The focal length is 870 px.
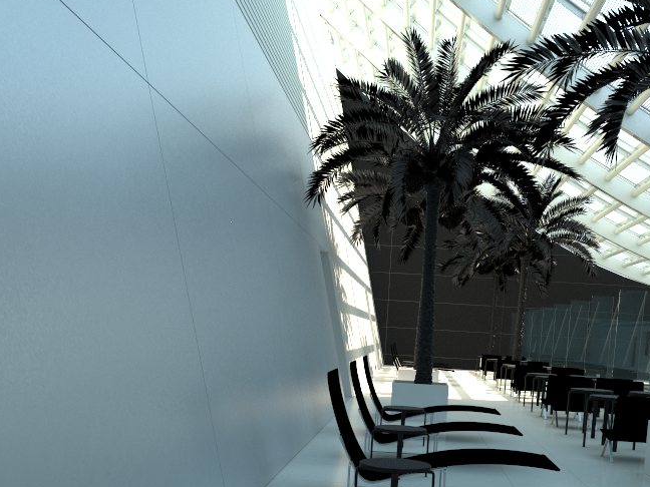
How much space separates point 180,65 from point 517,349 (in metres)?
22.2

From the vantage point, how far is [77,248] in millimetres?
4643

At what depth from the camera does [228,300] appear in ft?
26.5

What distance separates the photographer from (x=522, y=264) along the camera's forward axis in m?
28.7

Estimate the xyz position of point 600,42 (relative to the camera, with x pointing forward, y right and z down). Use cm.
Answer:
(1027, 306, -218)

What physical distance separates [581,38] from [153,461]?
7.35 meters

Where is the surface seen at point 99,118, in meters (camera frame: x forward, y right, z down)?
(5.51, -1.31, -0.70)

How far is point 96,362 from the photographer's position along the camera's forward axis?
4.52m

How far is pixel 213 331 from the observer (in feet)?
23.8

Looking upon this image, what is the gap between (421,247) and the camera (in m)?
40.5

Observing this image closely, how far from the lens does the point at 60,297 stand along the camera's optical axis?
4.26m

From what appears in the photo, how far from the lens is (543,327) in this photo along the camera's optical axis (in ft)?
94.6

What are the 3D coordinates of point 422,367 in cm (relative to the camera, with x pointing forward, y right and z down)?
(1563, 175, 218)

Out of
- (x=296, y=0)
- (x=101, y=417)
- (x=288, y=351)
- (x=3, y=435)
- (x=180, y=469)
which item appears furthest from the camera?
(x=296, y=0)

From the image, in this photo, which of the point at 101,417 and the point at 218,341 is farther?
the point at 218,341

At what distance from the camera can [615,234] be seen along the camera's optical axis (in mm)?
33249

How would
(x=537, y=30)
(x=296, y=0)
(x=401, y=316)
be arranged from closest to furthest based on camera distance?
(x=537, y=30)
(x=296, y=0)
(x=401, y=316)

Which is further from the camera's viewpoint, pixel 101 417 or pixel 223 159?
pixel 223 159

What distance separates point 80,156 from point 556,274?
121ft

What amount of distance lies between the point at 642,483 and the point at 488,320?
30.9 meters

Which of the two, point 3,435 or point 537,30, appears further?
point 537,30

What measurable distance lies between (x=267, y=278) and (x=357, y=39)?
2560cm

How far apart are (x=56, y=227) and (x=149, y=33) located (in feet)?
10.4
